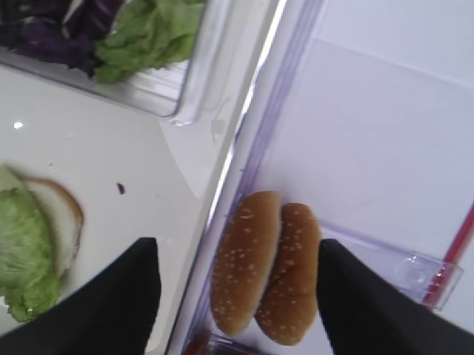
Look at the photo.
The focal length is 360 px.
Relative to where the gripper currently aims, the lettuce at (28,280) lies 15.9 cm left and 10.9 cm down.
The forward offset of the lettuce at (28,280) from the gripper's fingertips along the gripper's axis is 12.8 cm.
